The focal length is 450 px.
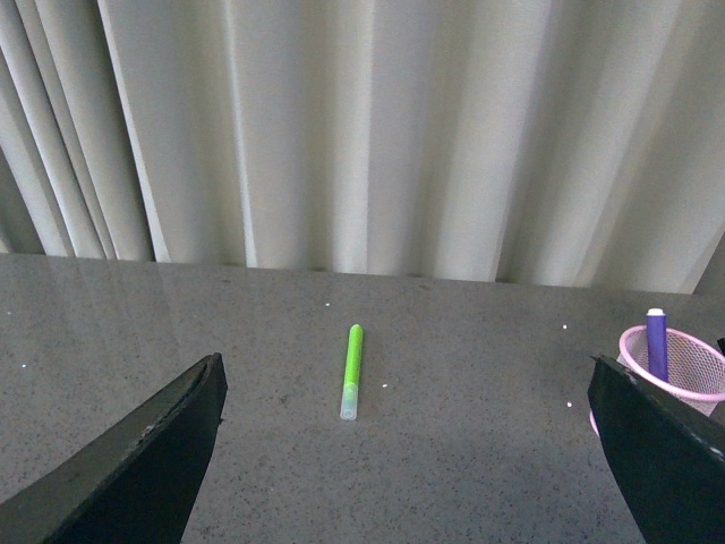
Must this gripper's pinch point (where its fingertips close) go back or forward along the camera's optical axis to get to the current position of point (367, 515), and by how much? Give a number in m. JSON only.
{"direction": "forward", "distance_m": 0.252}

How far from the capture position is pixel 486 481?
0.39m

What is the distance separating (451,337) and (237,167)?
35.3cm

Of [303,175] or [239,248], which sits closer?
[303,175]

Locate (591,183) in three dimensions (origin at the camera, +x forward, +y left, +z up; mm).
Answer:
(586, -299, 125)

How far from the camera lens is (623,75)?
0.51m

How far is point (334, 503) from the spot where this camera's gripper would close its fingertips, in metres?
0.30

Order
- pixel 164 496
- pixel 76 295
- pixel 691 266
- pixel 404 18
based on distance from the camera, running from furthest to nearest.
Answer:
pixel 691 266 > pixel 76 295 > pixel 404 18 > pixel 164 496

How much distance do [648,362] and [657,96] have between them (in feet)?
1.08

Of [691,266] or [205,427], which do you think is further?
[691,266]

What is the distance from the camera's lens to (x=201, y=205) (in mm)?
650

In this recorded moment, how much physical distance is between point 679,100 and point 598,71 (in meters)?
0.12

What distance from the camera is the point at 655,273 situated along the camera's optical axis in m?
0.68

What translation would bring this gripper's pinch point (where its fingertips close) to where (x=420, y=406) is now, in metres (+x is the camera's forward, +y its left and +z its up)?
(0.352, -0.050, -0.107)

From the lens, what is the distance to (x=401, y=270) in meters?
0.68

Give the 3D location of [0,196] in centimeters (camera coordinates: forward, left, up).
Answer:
(64.6, 52.2, 11.8)

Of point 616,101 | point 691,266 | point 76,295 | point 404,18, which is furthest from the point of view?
point 691,266

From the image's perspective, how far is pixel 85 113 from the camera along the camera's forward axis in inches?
21.38

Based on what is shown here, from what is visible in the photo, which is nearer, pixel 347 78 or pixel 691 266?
pixel 347 78

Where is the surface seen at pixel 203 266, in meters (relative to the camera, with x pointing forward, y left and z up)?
(0.672, 0.237, 0.018)

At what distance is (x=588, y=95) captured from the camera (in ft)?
1.80

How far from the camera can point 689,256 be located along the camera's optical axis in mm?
640

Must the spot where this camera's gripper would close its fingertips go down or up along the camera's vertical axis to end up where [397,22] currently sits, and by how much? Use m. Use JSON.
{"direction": "up", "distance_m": 0.302}

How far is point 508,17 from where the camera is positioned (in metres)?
0.49

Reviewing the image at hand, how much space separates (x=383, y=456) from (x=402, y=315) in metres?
0.22

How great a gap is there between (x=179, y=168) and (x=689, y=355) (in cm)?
62.2

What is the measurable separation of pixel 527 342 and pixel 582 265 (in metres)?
0.19
